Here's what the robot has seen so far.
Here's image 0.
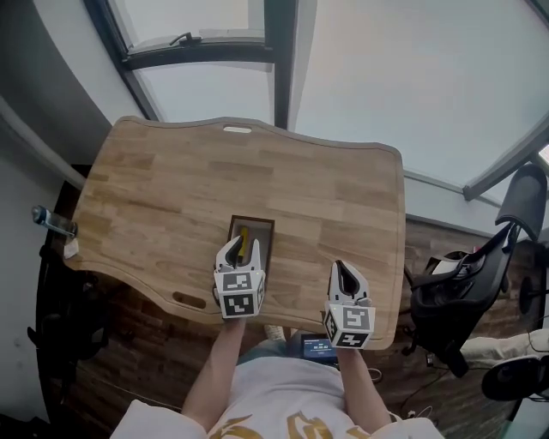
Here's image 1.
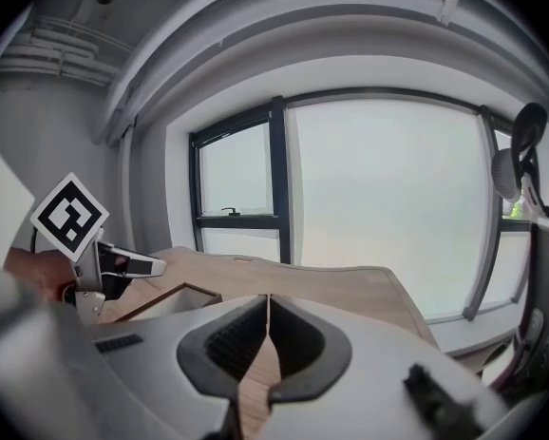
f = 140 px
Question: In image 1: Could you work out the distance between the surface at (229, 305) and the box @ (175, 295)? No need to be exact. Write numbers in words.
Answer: thirty centimetres

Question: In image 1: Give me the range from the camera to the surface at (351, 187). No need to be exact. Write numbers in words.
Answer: eighty-five centimetres

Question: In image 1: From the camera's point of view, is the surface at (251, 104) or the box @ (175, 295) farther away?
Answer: the surface at (251, 104)

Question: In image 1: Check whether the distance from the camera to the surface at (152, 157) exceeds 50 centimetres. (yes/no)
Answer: yes

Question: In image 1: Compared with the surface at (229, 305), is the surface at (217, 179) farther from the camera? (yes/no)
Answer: yes

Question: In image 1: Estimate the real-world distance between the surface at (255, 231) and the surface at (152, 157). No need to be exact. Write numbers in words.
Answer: one hundred twenty-six centimetres

